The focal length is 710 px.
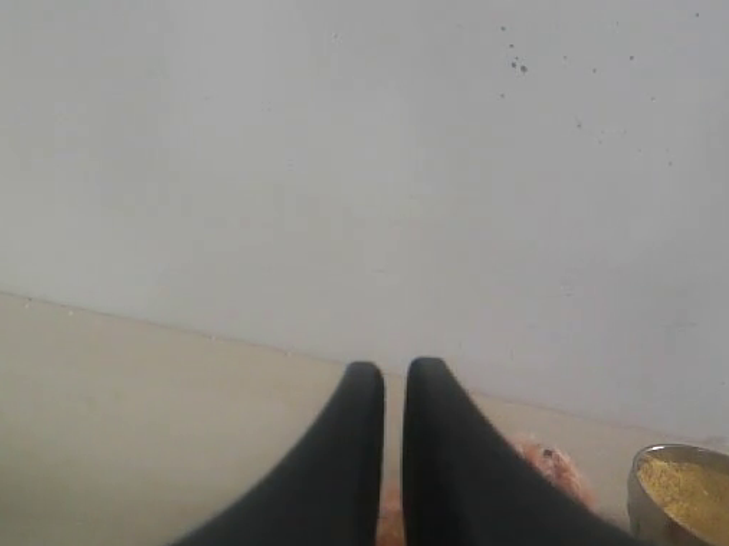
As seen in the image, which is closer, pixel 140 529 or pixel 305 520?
pixel 305 520

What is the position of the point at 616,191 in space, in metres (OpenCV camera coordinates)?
(0.227, -0.073, 0.629)

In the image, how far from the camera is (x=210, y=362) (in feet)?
2.226

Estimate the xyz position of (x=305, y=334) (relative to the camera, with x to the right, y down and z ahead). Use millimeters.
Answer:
(-59, 61, 716)

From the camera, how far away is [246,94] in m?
0.638

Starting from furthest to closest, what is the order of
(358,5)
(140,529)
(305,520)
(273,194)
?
(273,194), (358,5), (140,529), (305,520)

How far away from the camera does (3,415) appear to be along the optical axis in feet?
1.750

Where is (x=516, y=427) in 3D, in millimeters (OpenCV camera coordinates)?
(144, 146, 668)

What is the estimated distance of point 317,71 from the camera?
2.046ft

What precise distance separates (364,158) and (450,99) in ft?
0.309

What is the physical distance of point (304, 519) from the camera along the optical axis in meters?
0.073

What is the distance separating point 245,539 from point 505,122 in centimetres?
58.9

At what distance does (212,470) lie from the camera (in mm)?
519

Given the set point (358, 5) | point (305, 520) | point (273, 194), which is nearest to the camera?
point (305, 520)

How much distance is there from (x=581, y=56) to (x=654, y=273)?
0.212 meters

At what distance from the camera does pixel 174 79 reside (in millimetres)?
641

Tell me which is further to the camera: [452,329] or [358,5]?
[452,329]

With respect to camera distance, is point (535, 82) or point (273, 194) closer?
point (535, 82)

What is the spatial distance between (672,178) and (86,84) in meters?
0.532

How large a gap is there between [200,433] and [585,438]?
1.176ft

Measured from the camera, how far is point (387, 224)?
665mm

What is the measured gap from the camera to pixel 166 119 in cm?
65.5

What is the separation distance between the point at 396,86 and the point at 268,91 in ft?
0.377
